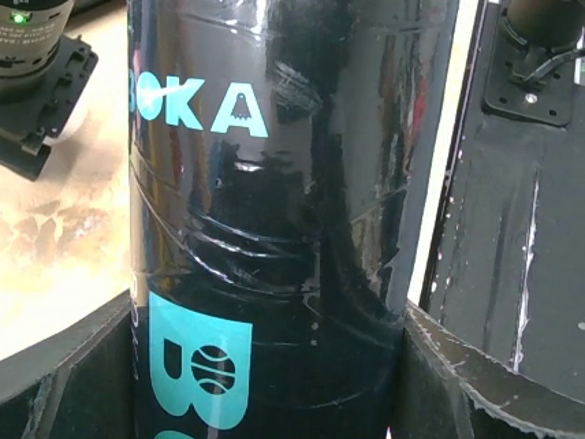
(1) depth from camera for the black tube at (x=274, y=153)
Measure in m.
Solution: 0.082 m
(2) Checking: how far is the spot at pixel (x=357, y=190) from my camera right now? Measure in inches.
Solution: 3.4 in
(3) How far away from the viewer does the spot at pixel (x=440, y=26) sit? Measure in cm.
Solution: 8.8 cm
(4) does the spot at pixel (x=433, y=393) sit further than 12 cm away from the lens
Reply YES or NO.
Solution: NO
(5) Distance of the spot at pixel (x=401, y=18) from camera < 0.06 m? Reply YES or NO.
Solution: NO
